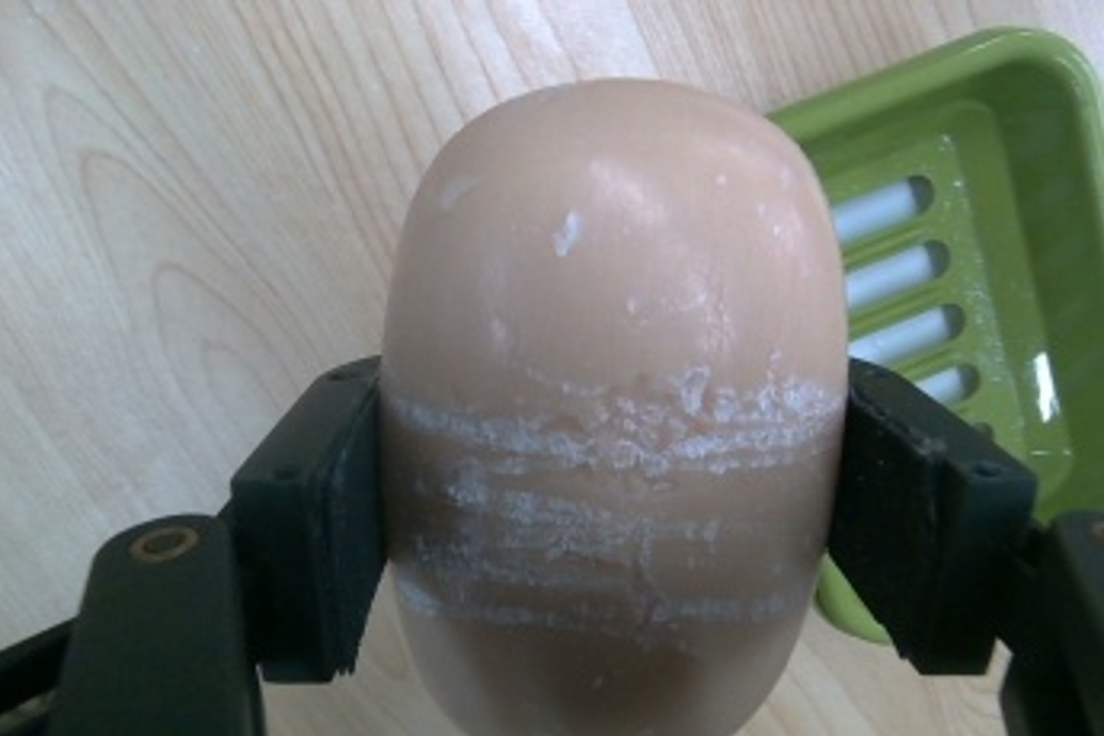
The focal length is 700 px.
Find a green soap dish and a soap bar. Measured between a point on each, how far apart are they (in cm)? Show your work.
Green soap dish: at (1000, 318), depth ≈ 18.4 cm
Soap bar: at (612, 376), depth ≈ 7.3 cm
Offset in the image plane ≈ 11.2 cm
Depth offset = 18.4 − 7.3 = 11.1 cm
Total distance = √(offset in the image plane² + depth offset²) = √(11.2² + 11.1²) = 15.8 cm
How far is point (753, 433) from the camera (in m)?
0.077
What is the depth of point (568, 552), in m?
0.078
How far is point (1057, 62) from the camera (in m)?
0.145
